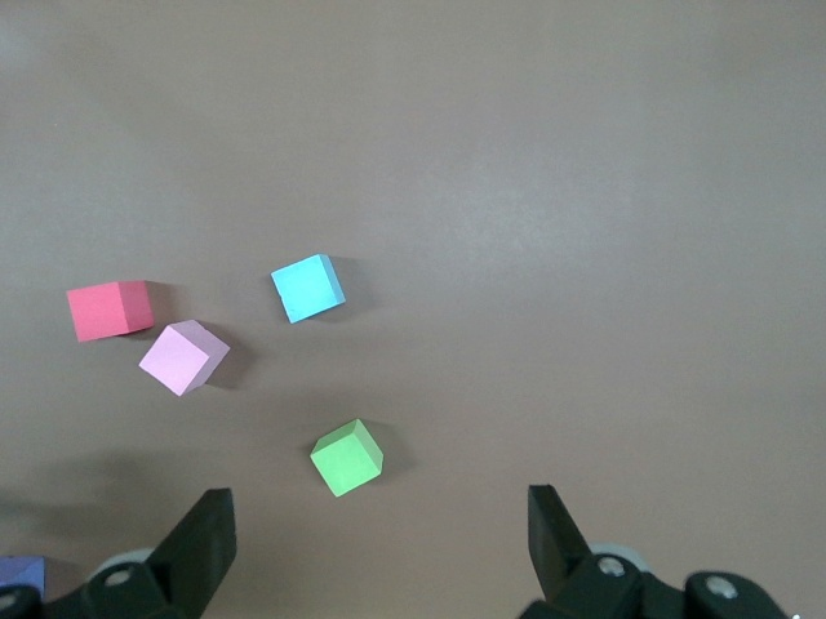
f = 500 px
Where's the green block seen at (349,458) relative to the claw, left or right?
left
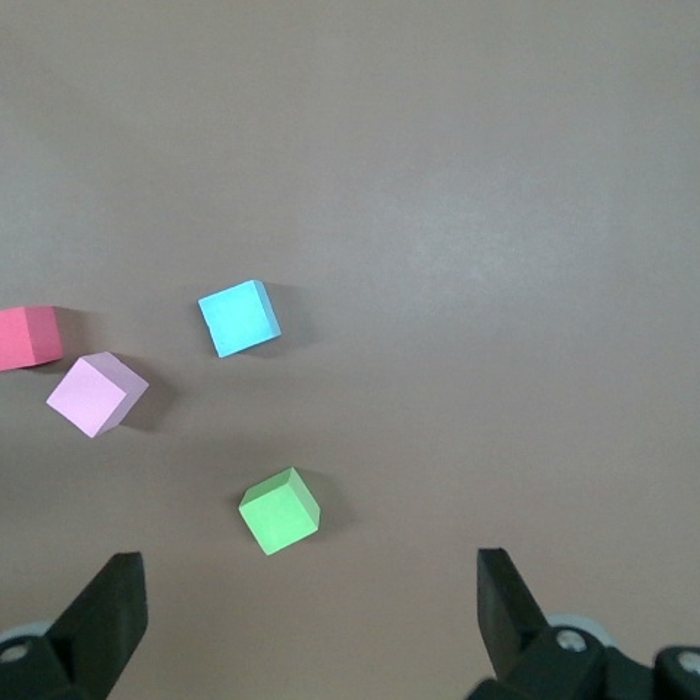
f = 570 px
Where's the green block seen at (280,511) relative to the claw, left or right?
left
